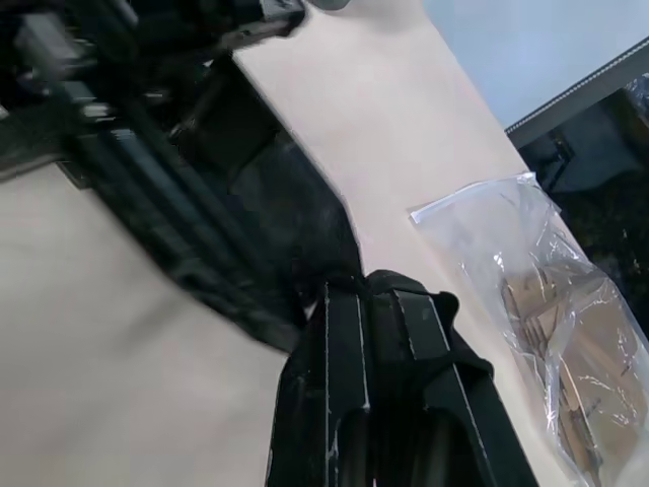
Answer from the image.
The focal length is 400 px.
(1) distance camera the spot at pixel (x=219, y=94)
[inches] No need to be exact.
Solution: Roughly 4 in
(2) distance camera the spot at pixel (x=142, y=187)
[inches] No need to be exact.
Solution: Roughly 4 in
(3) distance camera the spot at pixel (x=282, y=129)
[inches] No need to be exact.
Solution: Roughly 5 in
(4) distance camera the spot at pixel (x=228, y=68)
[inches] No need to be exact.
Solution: Roughly 4 in
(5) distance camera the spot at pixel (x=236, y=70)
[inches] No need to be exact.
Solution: Roughly 4 in
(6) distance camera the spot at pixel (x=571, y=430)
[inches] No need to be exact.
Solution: Roughly 14 in
